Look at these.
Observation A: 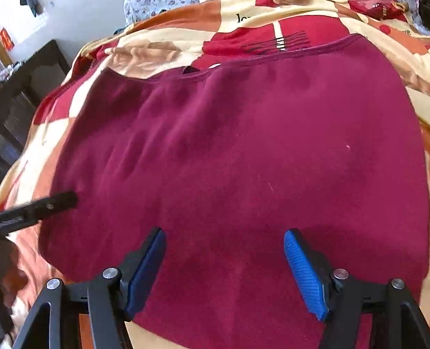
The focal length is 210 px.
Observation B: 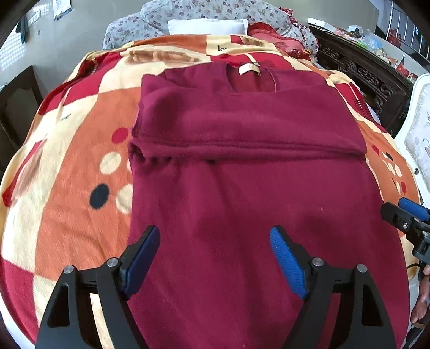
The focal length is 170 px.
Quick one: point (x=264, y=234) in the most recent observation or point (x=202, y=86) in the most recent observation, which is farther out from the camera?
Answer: point (x=202, y=86) in the most recent observation
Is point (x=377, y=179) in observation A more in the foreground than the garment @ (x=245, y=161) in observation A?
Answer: yes
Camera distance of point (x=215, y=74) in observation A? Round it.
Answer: approximately 0.20 metres
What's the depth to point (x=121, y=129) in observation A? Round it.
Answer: approximately 0.22 metres
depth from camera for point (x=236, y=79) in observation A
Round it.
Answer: approximately 0.20 metres
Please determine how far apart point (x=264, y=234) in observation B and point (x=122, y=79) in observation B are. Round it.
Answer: approximately 0.36 metres
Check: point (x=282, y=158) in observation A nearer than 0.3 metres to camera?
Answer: yes
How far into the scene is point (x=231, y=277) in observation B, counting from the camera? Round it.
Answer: approximately 0.12 metres
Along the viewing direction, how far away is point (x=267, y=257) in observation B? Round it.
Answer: approximately 0.13 metres
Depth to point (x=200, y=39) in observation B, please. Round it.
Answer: approximately 0.43 metres
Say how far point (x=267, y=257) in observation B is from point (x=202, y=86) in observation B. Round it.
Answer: approximately 0.26 metres
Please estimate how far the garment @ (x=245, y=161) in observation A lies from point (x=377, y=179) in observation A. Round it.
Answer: approximately 0.10 metres
